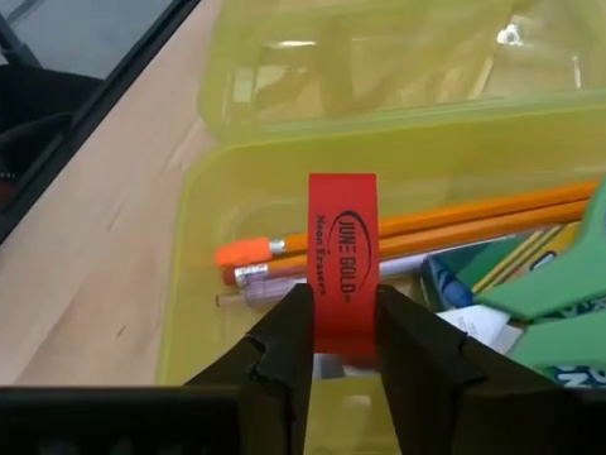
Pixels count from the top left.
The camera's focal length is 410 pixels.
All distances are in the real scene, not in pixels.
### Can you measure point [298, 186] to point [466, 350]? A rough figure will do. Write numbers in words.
Thirteen centimetres

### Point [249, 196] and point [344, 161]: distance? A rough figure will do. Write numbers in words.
Five centimetres

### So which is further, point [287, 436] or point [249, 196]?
Point [249, 196]

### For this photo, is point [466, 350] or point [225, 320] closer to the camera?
Point [466, 350]

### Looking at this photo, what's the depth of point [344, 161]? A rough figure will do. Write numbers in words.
Eighteen centimetres

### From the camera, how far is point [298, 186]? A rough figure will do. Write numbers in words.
Nineteen centimetres

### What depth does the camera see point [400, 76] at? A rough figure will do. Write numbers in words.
Twenty-two centimetres

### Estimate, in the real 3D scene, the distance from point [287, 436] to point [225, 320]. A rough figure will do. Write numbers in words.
Eleven centimetres

